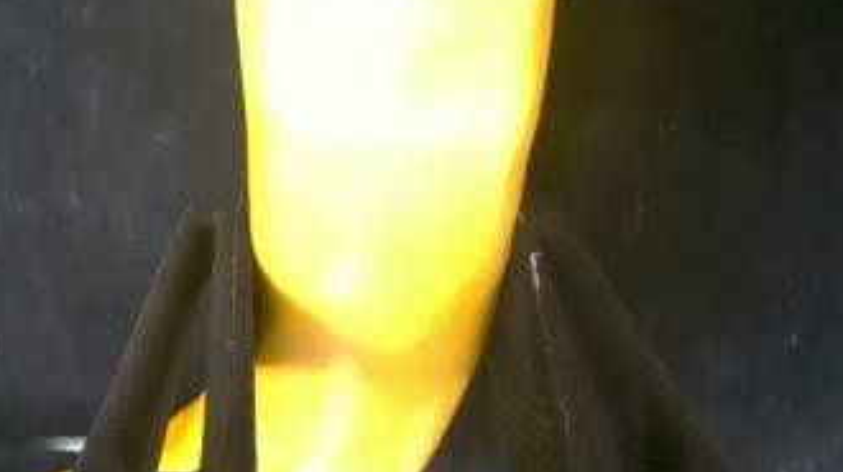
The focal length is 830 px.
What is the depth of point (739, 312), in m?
0.138
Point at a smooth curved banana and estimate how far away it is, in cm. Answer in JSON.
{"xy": [387, 116], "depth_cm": 9.2}
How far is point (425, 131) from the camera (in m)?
0.092
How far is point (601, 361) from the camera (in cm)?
9.5
